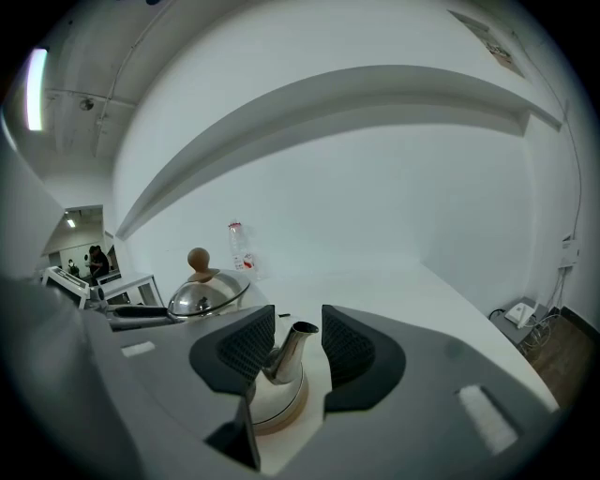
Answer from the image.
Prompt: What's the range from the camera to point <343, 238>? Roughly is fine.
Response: about 0.54 m

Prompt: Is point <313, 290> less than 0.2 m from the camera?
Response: no

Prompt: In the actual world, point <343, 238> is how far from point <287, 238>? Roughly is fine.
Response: about 0.23 m

